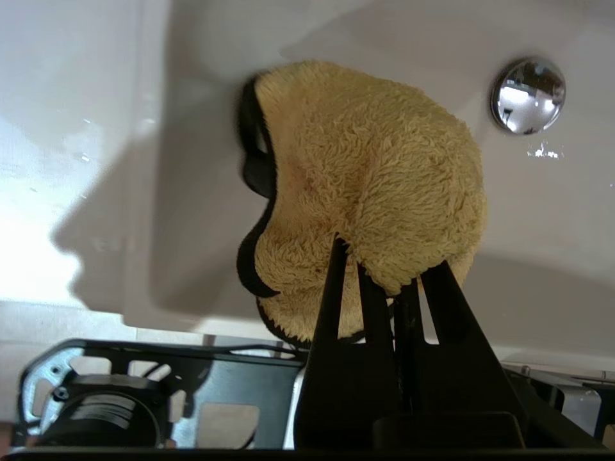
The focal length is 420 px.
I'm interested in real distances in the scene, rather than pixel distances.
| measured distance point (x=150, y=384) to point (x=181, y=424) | 5 cm |
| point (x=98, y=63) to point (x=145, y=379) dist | 26 cm |
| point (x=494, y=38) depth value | 36 cm |
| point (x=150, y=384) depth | 37 cm |
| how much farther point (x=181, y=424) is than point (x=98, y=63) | 10 cm |
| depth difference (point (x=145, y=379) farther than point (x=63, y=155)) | 7 cm |
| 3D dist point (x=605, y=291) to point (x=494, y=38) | 29 cm |
